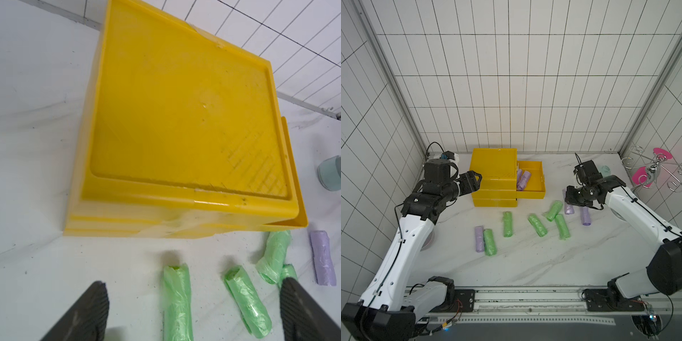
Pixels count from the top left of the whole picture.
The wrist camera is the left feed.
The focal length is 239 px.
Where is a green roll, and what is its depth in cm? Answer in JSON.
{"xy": [177, 311], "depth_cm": 33.1}
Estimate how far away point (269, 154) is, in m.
0.252
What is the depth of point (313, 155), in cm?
68.7
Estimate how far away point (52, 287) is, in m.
0.300
